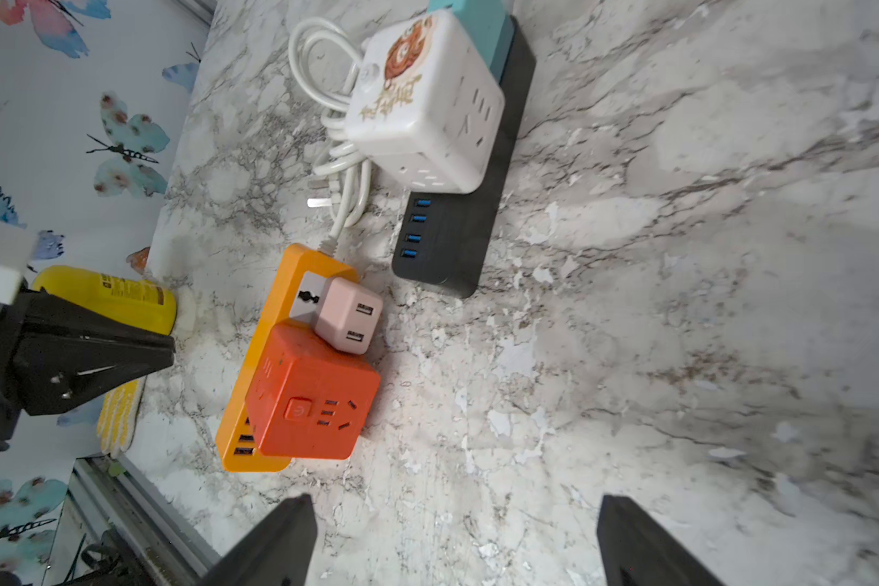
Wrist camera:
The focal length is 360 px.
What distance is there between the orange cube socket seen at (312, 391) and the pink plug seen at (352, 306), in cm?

Estimated: 5.5 cm.

